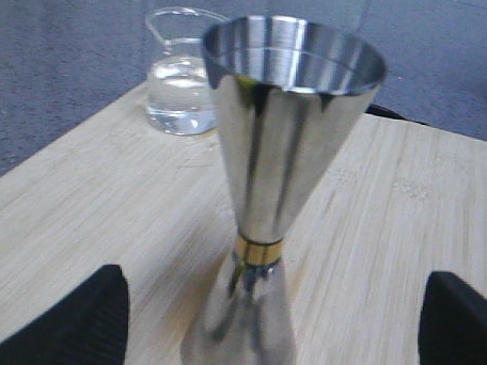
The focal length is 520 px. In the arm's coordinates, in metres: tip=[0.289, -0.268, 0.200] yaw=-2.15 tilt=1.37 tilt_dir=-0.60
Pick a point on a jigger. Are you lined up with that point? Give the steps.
Jigger: at (268, 90)
Spot straight below the gripper: below the picture
Offset right in the picture ≈ -0.006 m
Offset up in the picture ≈ 0.021 m
Picture right, in the arm's axes = (cos(yaw), sin(yaw)) = (cos(-2.15), sin(-2.15)) = (-0.547, -0.837)
Picture up, in the arm's axes = (-sin(yaw), cos(yaw)) = (0.837, -0.547)
Move = offset right * picture right + offset up * picture up = -0.006 * (-0.547, -0.837) + 0.021 * (0.837, -0.547) = (0.021, -0.006) m
New position = tip + move = (0.289, -0.268) + (0.021, -0.006) = (0.310, -0.274) m
Distance to move = sqrt(0.021^2 + (-0.006)^2) = 0.022 m
Lined up (within 0.02 m)? 0.022 >= 0.02, so no
